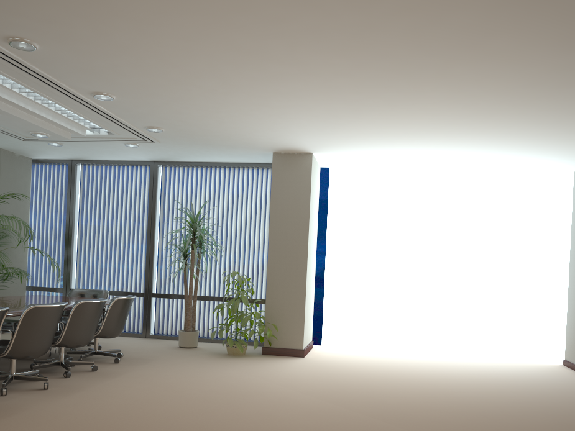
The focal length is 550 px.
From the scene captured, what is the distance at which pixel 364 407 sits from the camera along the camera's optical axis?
5.13m

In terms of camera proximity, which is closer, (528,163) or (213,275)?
(528,163)

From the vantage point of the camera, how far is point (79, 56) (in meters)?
4.91

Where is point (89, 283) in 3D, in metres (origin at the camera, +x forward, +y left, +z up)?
(9.69, 3.51, -1.21)

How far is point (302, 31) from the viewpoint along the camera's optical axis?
416 centimetres

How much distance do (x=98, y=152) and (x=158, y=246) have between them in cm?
183

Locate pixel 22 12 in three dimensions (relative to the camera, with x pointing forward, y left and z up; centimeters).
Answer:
(412, 189, 144)

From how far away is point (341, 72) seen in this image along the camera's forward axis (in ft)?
16.3

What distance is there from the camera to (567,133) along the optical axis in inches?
256

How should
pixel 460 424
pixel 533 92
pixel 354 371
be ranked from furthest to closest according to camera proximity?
pixel 354 371
pixel 533 92
pixel 460 424

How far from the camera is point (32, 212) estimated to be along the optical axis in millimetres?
10025

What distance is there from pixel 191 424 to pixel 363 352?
16.1 feet

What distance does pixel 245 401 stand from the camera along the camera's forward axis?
16.9 feet

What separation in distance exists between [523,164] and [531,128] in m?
2.06

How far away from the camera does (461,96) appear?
5.40m

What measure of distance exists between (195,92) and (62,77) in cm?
126

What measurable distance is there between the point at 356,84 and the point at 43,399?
4086 mm

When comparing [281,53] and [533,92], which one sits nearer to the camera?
[281,53]

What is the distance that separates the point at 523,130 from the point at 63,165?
7.62m

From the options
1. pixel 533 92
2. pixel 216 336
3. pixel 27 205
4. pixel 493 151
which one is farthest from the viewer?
pixel 27 205

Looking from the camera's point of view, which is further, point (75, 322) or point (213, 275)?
point (213, 275)

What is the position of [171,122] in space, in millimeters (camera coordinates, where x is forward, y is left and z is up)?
(6941, 1426, 1135)

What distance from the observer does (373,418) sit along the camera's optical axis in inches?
187
